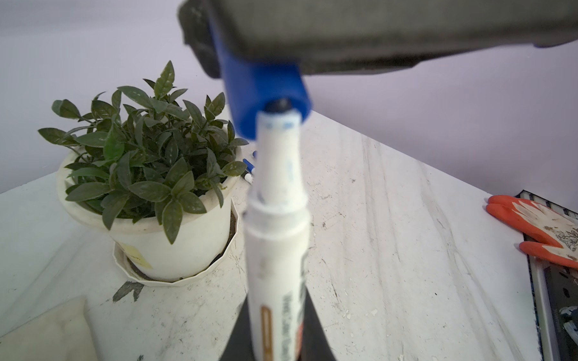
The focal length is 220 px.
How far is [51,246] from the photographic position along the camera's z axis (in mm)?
275

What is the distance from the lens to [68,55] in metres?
0.318

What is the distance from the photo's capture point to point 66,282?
0.250 m

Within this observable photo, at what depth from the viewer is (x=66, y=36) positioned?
308 millimetres

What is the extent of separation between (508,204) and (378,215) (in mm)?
275

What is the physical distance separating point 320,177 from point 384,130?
0.946 ft

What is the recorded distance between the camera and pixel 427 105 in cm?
53.4

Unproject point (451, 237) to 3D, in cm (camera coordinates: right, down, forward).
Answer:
(28.2, 9.2, 39.3)

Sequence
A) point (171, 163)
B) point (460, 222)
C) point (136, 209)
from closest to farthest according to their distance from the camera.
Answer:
point (136, 209), point (171, 163), point (460, 222)

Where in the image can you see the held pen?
(277,251)

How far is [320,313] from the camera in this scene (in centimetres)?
27.4

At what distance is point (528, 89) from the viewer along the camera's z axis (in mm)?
437

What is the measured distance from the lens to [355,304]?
0.950ft

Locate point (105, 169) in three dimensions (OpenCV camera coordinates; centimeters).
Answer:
(-14.1, -0.8, 15.9)

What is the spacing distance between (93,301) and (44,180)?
0.244 m

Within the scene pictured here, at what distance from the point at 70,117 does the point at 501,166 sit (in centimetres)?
75.0

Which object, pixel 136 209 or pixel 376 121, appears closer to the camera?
pixel 136 209

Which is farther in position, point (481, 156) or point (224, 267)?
point (481, 156)
